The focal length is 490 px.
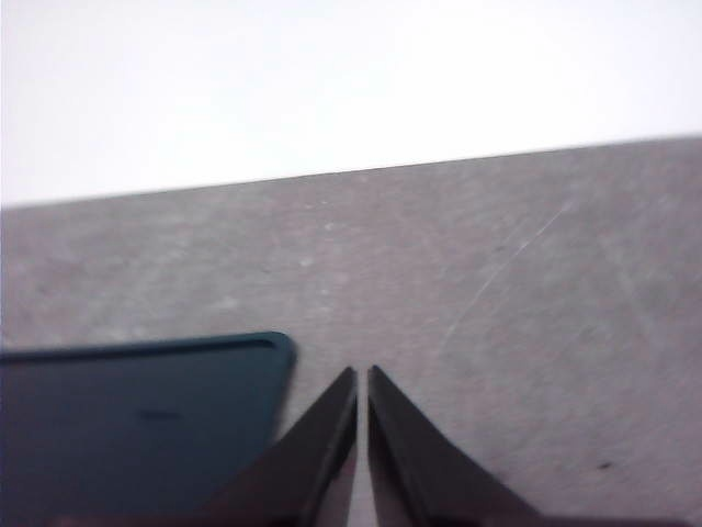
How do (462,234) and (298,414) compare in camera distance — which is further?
(462,234)

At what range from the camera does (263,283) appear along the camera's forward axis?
18.44 inches

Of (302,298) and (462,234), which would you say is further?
(462,234)

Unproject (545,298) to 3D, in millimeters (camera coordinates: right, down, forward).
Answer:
(147, 28, 394)

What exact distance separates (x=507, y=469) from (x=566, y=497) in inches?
1.20

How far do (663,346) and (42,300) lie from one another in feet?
1.76

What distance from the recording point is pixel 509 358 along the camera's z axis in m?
0.34

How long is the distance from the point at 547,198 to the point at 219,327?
385 millimetres

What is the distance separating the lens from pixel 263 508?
2.61 inches

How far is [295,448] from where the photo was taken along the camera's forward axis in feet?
0.27

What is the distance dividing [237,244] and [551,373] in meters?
0.36

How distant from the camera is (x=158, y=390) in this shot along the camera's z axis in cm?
34.0

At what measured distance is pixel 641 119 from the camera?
27.39 inches

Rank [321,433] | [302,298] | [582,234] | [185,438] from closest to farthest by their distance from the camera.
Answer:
[321,433] < [185,438] < [302,298] < [582,234]

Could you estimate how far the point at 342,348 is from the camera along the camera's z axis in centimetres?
36.7

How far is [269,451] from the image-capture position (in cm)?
8.3

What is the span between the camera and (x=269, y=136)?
726 millimetres

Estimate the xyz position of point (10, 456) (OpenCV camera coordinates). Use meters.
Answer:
(-0.215, 0.119, 0.303)

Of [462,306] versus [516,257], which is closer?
[462,306]

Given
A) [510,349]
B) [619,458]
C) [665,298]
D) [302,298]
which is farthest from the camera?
[302,298]

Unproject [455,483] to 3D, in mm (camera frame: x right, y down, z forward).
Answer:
(14, 32, 73)

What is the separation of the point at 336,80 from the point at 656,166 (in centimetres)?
42.6

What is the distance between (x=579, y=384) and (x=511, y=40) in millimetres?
511
